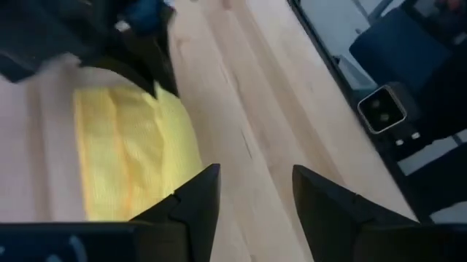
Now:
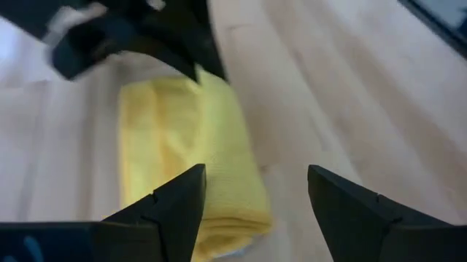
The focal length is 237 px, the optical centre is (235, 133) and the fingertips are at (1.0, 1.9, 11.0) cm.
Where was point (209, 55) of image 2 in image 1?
[169, 78]
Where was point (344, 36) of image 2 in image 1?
[269, 62]
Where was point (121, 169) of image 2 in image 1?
[82, 172]
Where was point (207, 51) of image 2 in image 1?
[168, 75]
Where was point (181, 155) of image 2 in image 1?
[142, 161]
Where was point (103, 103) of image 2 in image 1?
[53, 106]
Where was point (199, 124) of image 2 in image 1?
[158, 134]
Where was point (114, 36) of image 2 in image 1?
[83, 54]
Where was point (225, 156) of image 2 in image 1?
[187, 164]
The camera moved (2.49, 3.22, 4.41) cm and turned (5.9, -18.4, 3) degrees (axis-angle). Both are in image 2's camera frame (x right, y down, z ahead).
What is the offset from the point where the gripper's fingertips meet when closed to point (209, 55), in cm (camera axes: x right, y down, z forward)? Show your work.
Same point in image 1: (169, 78)
Lens distortion: small
Without the rotation = (169, 78) rotated by (-5.9, 18.4, -3) degrees = (245, 106)
Shift in y = 106 − 55 = 51 px
Pixels from centre = 106 − 133 = -27 px
Depth = (focal length × move down − pixels from centre × move ahead) / shift = (237 × 3.22 − (-27) × 4.41) / 51 = (763.14 − (-119.07)) / 51 = 882.21 / 51 = 17.3 cm
Right of the camera = (x − centre x) × depth / focal length = (209 − 235) × 17.3 / 237 = -1.9 cm
Down from the camera = (y − centre y) × depth / focal length = (55 − 133) × 17.3 / 237 = -5.7 cm
Offset = (right, down, depth) − fingertips = (-1.9, -5.7, 17.3) − (1.0, 1.9, 11.0) = (-2.9, -7.6, 6.3) cm
Between the fingers? no
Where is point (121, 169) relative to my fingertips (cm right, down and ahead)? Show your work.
Same point in image 1: (82, 172)
Lens distortion: small
Without the rotation = (82, 172) rotated by (-5.9, 18.4, -3) degrees = (174, 196)
Shift in x = 174 − 121 = 53 px
Pixels from centre = 174 − 235 = -61 px
Depth = (focal length × move right − pixels from centre × move ahead) / shift = (237 × 2.49 − (-61) × 4.41) / 53 = (590.13 − (-269.01)) / 53 = 859.14 / 53 = 16.2 cm
Right of the camera = (x − centre x) × depth / focal length = (121 − 235) × 16.2 / 237 = -7.8 cm
Down from the camera = (y − centre y) × depth / focal length = (169 − 133) × 16.2 / 237 = 2.5 cm
Offset = (right, down, depth) − fingertips = (-7.8, 2.5, 16.2) − (1.0, 1.9, 11.0) = (-8.8, 0.6, 5.2) cm
Between the fingers? no
